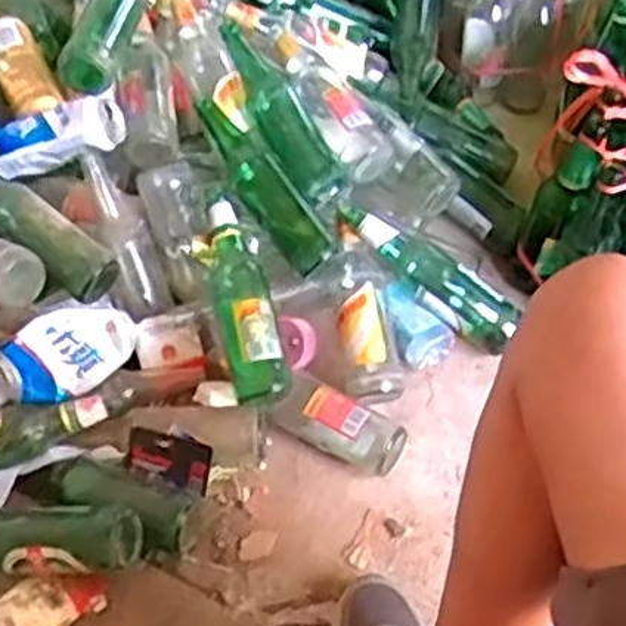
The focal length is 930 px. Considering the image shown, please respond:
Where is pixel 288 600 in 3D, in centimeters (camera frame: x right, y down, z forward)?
(-2.6, 30.8, 99.2)

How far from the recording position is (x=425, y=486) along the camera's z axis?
1.073m

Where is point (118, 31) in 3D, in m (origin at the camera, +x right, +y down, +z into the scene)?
(-0.252, -0.365, 1.216)

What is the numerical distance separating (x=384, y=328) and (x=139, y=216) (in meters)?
0.346

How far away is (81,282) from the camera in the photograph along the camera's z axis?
1100 millimetres

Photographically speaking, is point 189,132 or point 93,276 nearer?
point 93,276

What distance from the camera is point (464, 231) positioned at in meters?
1.284

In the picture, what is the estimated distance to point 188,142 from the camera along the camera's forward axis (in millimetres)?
1224

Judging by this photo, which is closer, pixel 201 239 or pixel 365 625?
pixel 365 625

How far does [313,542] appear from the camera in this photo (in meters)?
1.045

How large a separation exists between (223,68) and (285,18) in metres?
0.188

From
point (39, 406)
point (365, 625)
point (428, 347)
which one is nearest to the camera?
point (365, 625)

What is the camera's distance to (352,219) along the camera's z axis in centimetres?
116.8

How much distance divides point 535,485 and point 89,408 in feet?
1.905

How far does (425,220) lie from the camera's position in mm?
1270

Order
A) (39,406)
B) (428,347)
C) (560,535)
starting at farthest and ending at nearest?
(428,347) > (39,406) > (560,535)

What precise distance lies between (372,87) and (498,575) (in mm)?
848

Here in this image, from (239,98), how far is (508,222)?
1.314 ft

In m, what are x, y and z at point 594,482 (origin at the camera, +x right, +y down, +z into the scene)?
(0.189, 0.113, 0.621)

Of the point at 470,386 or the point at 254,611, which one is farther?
the point at 470,386

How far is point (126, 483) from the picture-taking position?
41.48 inches

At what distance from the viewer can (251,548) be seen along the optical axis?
1.041 meters

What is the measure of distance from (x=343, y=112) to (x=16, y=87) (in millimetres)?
410
